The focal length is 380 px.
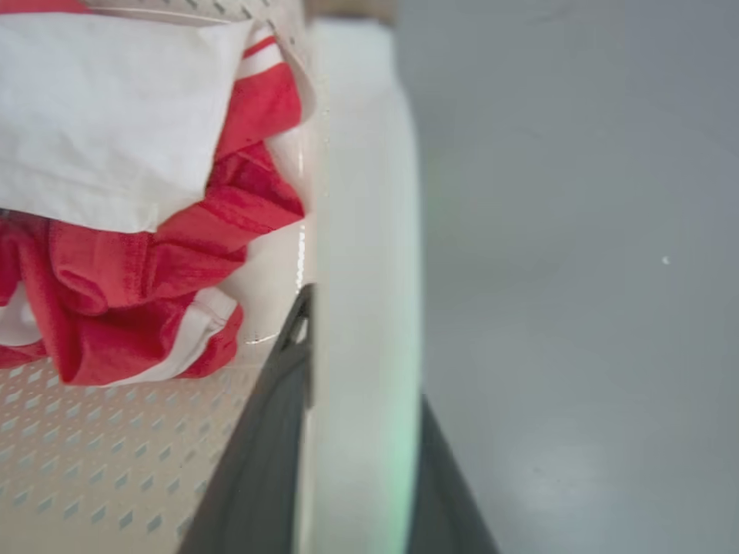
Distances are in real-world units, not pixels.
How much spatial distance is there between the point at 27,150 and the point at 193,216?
0.217 ft

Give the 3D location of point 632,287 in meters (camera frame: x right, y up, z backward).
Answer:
(0.132, -0.005, -0.205)

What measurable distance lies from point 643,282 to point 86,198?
0.859 ft

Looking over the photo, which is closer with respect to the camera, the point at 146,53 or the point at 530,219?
the point at 146,53

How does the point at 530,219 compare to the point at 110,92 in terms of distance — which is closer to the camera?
the point at 110,92

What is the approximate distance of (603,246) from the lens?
7.85 inches

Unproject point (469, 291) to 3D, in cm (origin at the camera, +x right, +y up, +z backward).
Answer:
(5.2, -0.7, -21.0)

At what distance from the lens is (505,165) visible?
7.43 inches

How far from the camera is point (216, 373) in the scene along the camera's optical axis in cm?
20.1

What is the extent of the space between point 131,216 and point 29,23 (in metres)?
0.079

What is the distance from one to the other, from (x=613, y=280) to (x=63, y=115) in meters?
0.259

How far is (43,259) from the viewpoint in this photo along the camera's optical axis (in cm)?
14.9

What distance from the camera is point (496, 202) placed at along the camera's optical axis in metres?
0.195

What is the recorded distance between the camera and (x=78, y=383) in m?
0.161

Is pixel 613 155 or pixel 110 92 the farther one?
pixel 613 155

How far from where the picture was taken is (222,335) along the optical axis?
0.196 metres

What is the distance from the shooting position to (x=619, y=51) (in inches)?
6.75

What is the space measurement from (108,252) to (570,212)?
0.698 ft

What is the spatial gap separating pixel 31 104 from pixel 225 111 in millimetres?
72

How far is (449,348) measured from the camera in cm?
22.0

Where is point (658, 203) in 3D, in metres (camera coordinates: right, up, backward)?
(0.136, 0.035, -0.191)
